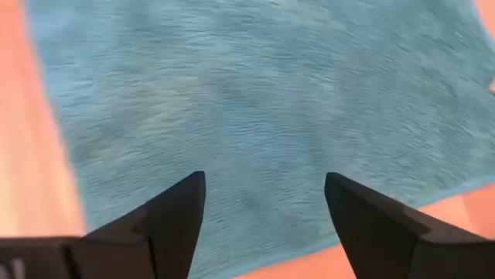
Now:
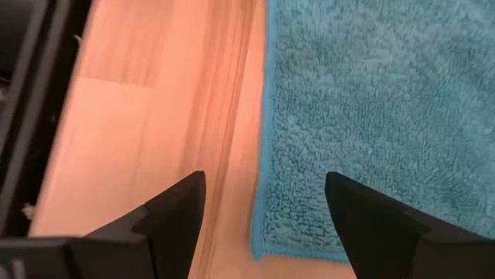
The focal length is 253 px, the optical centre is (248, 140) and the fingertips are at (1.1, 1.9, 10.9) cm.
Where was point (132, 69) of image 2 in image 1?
out of view
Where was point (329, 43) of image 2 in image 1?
[111, 120]
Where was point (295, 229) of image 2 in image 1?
out of view
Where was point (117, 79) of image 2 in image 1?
out of view
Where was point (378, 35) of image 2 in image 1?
[152, 94]
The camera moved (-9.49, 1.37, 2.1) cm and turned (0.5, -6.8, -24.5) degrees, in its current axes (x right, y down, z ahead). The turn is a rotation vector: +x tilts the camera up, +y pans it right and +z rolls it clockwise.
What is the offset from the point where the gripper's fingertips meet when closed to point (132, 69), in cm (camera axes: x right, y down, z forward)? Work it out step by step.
Match in image 1: out of view, so can't triangulate
Depth by eye ≈ 13.6 cm
Right of the camera = (x − centre x) × depth ÷ focal length = (132 − 248) × 13.6 ÷ 253 = -6.2 cm
Down from the camera = (y − centre y) × depth ÷ focal length = (69 − 140) × 13.6 ÷ 253 = -3.8 cm
Offset = (right, down, depth) − fingertips = (-6.2, -3.8, 13.6) − (1.1, 1.9, 10.9) = (-7.3, -5.7, 2.7) cm
Would the fingertips close on that exact spot? no
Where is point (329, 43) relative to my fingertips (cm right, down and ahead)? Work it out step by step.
Match in image 1: (111, 120)
Lens distortion: small
With the camera's turn undone = (111, 120) rotated by (-0.5, 6.8, 24.5) degrees = (166, 77)
Disparity in x = 166 − 329 = -163 px
Pixels from centre = 166 − 248 = -82 px
Depth = (focal length × move right − pixels from centre × move ahead) ÷ disparity = (253 × (-9.49) − (-82) × 2.1) ÷ (-163) = (-2400.97 − (-172.2)) ÷ (-163) = -2228.77 ÷ (-163) = 13.7 cm
Right of the camera = (x − centre x) × depth ÷ focal length = (329 − 248) × 13.7 ÷ 253 = 4.4 cm
Down from the camera = (y − centre y) × depth ÷ focal length = (43 − 140) × 13.7 ÷ 253 = -5.3 cm
Offset = (right, down, depth) − fingertips = (4.4, -5.3, 13.7) − (1.1, 1.9, 10.9) = (3.3, -7.2, 2.8) cm
Would the fingertips close on that exact spot? no
